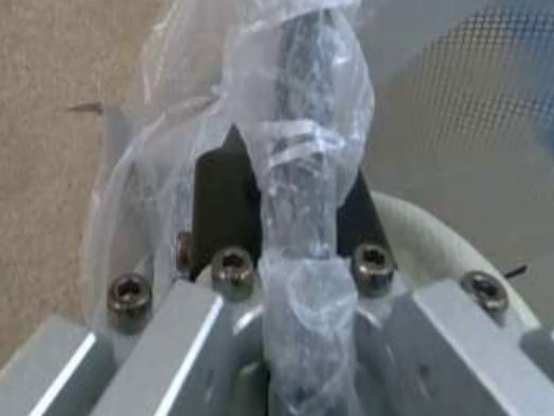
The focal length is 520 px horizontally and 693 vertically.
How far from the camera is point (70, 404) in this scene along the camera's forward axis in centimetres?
7.7

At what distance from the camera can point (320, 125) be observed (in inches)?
3.93

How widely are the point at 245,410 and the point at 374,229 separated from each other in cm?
4.0

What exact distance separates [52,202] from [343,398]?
34.4cm

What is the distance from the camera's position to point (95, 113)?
0.406 meters

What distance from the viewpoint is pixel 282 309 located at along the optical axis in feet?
0.305

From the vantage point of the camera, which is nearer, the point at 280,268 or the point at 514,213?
the point at 280,268

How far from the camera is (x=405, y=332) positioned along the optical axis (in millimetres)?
92

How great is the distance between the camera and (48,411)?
71mm

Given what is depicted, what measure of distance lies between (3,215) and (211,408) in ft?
1.124

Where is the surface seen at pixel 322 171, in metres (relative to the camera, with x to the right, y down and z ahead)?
(0.008, -0.005, 0.098)

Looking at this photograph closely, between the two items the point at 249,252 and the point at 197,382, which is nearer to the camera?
the point at 197,382

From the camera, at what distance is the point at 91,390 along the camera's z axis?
81 millimetres

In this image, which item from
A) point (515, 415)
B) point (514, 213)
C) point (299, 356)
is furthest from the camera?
point (514, 213)

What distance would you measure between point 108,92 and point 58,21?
2.51 inches

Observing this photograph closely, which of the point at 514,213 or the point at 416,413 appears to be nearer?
the point at 416,413

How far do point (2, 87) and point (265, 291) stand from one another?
37.0cm

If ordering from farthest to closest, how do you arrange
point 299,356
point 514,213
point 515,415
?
point 514,213 → point 299,356 → point 515,415

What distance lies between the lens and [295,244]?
100mm

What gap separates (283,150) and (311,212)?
0.010 meters

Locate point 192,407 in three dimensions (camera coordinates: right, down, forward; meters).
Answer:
(-0.013, 0.022, 0.078)

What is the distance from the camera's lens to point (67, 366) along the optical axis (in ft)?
0.250

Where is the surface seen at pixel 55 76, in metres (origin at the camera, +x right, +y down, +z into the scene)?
(-0.182, -0.081, 0.401)
